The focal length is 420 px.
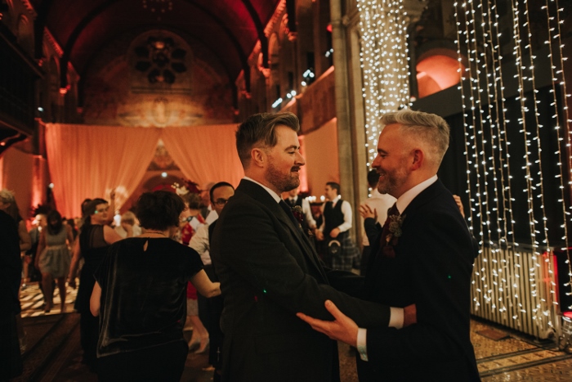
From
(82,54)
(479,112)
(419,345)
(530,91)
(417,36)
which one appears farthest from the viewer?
(82,54)

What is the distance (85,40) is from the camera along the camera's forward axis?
726 inches

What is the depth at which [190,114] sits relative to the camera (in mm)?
20359

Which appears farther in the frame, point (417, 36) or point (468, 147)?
point (417, 36)

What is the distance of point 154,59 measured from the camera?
2020 cm

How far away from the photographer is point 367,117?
7.44m

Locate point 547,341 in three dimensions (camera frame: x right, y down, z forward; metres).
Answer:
(2.55, 1.46, 4.11)

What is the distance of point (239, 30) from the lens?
18250 mm

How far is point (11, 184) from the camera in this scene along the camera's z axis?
1155 centimetres

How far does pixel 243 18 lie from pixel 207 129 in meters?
4.90

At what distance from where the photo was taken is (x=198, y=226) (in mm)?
4574

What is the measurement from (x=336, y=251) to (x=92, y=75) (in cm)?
1798

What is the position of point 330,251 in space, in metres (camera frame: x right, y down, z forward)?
(0.62, 0.84, 5.87)

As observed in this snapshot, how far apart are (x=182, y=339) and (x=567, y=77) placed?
14.0 feet

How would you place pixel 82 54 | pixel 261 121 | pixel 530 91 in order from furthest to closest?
pixel 82 54 > pixel 530 91 > pixel 261 121

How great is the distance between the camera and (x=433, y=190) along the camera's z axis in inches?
54.7

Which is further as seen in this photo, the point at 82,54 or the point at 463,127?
the point at 82,54

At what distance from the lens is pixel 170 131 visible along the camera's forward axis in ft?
53.1

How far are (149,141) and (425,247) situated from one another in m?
16.0

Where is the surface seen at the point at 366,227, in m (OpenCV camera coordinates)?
(0.67, 0.31, 3.51)

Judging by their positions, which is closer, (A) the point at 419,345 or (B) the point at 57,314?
(A) the point at 419,345

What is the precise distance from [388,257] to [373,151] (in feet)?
19.6

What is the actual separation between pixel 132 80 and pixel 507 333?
63.7 ft
